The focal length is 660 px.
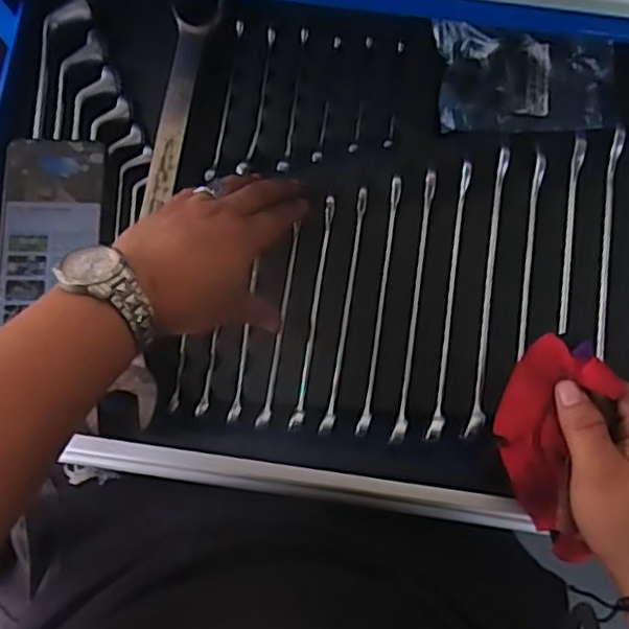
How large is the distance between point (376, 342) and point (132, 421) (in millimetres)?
190

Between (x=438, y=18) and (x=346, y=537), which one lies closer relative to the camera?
(x=346, y=537)

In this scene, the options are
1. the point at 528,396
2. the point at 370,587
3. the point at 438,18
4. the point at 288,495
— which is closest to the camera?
the point at 370,587

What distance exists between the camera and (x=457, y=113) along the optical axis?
522 mm

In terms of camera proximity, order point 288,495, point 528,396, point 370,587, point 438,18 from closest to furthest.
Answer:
point 370,587 < point 528,396 < point 288,495 < point 438,18

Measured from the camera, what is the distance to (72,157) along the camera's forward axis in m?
0.511

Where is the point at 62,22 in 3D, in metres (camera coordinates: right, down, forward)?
(-0.206, -0.238, 0.537)

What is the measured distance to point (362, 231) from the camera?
510 millimetres

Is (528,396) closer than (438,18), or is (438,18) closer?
(528,396)

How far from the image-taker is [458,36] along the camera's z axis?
53.2cm

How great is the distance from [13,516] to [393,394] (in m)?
0.262

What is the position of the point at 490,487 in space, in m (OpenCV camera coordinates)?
(0.124, 0.122, 0.463)

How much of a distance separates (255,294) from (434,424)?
0.542 ft

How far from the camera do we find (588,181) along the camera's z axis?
0.513m

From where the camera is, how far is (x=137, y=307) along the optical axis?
0.384 metres

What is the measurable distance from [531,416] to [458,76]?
28.3cm

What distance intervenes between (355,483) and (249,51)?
0.353 metres

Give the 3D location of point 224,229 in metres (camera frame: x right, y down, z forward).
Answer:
(-0.059, -0.056, 0.432)

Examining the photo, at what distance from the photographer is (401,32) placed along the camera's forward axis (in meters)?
0.543

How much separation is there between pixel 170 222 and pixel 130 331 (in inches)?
3.34

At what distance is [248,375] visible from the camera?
49.5cm

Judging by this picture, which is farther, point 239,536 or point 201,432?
point 201,432

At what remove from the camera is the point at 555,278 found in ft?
1.648
